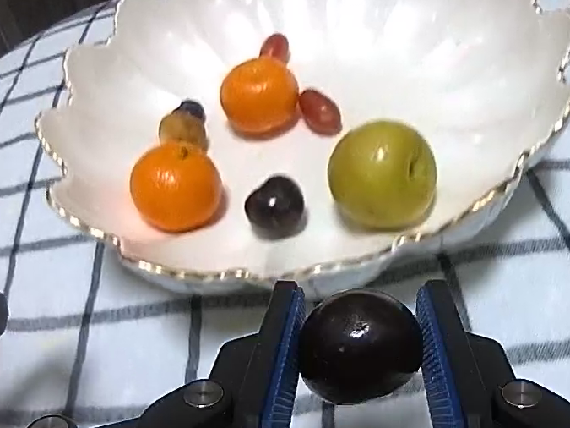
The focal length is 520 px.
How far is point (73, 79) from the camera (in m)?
0.27
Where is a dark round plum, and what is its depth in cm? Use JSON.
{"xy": [359, 348], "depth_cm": 10.4}
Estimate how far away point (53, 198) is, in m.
0.19
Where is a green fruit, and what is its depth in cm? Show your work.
Location: (382, 165)
Endpoints: (382, 120), (382, 229)
Span in the image = 229 - 120 = 109 px
Actual span ≈ 4.7 cm
Distance = focal length * actual span / span in the image = 520 * 4.7 / 109 = 22.4 cm
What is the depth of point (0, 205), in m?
0.29
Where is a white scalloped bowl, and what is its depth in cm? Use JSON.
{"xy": [420, 35], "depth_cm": 33.9}
